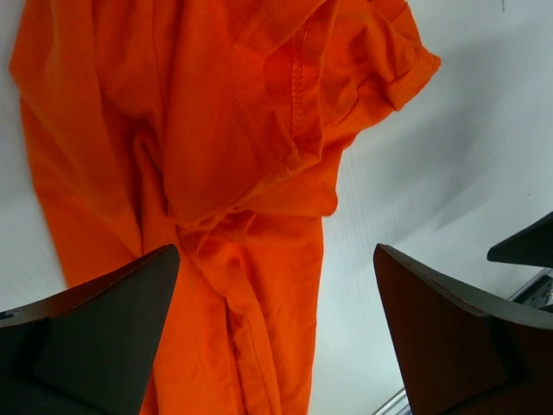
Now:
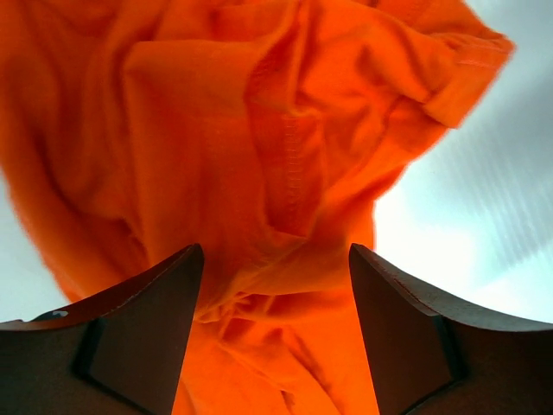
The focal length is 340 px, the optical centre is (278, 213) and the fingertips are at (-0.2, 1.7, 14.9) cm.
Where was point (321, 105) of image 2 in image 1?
[320, 65]
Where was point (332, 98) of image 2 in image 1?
[329, 63]
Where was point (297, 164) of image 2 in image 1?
[300, 107]
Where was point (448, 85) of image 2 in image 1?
[406, 75]
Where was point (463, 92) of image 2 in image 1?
[412, 84]
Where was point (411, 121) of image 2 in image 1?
[371, 97]
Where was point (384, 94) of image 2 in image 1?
[360, 72]
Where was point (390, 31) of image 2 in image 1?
[379, 23]
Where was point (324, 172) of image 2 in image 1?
[321, 117]
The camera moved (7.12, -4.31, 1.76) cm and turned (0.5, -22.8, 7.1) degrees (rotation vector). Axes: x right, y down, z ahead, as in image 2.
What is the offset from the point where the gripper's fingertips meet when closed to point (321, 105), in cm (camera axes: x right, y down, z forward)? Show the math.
In image 1: (320, 65)
Lens distortion: small
Corrected for the turn = (320, 65) rotated by (-0.5, 22.8, -7.1) degrees = (450, 36)
Shift in x = 450 - 321 = 129 px
Pixels from centre = 450 - 278 = 172 px
Depth = (focal length * move right - pixels from centre * move ahead) / shift = (340 * 7.12 - 172 * 1.76) / 129 = (2420.8 - 302.72) / 129 = 2118.08 / 129 = 16.4 cm
Right of the camera = (x - centre x) * depth / focal length = (321 - 278) * 16.4 / 340 = 2.1 cm
Down from the camera = (y - centre y) * depth / focal length = (105 - 213) * 16.4 / 340 = -5.2 cm
Offset = (right, down, depth) - fingertips = (2.1, -5.2, 16.4) - (-0.2, 1.7, 14.9) = (2.3, -6.9, 1.5) cm
If I closed now, would that point be between the fingertips? no
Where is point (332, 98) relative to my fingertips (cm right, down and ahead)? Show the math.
In image 1: (329, 63)
Lens distortion: small
Corrected for the turn = (329, 63) rotated by (-0.5, 22.8, -7.1) degrees = (461, 30)
Shift in x = 461 - 332 = 129 px
Pixels from centre = 461 - 278 = 183 px
Depth = (focal length * move right - pixels from centre * move ahead) / shift = (340 * 7.12 - 183 * 1.76) / 129 = (2420.8 - 322.08) / 129 = 2098.72 / 129 = 16.3 cm
Right of the camera = (x - centre x) * depth / focal length = (332 - 278) * 16.3 / 340 = 2.6 cm
Down from the camera = (y - centre y) * depth / focal length = (98 - 213) * 16.3 / 340 = -5.5 cm
Offset = (right, down, depth) - fingertips = (2.6, -5.5, 16.3) - (-0.2, 1.7, 14.9) = (2.8, -7.2, 1.4) cm
If I closed now, would that point be between the fingertips? no
